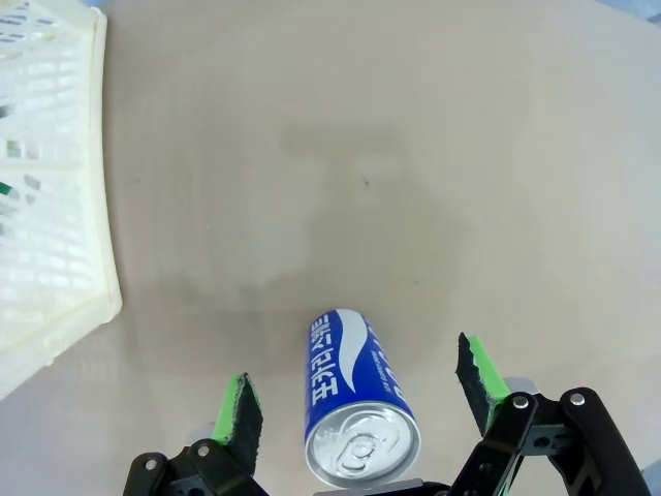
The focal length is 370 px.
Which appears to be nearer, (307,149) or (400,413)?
(400,413)

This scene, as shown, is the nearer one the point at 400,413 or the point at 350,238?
the point at 400,413

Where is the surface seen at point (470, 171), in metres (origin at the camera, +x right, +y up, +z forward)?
(0.099, 0.072, 0.261)

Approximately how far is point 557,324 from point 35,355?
0.393 meters

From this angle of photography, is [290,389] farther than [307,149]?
Yes

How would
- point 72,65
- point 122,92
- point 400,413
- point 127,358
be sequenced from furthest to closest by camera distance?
point 127,358, point 122,92, point 72,65, point 400,413

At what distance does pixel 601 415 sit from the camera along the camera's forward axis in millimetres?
76

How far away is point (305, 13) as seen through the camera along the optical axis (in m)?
0.230

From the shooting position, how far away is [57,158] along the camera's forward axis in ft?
0.599

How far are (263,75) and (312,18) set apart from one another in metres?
0.058

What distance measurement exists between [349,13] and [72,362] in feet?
1.212

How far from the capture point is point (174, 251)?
0.846 ft

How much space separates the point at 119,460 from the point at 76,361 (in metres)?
0.111

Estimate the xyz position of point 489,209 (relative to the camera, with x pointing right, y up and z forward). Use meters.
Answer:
(0.116, 0.044, 0.268)

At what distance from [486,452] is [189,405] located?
0.897ft

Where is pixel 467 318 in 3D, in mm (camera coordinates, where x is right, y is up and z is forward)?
(104, -42, 285)

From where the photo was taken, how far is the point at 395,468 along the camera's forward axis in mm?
150

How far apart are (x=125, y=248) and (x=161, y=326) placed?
67 mm

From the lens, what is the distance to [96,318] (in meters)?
0.236

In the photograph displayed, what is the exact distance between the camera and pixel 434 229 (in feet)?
0.881

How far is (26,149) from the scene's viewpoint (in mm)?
149

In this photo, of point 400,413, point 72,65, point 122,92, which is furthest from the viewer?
point 122,92

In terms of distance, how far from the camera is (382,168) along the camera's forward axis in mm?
257
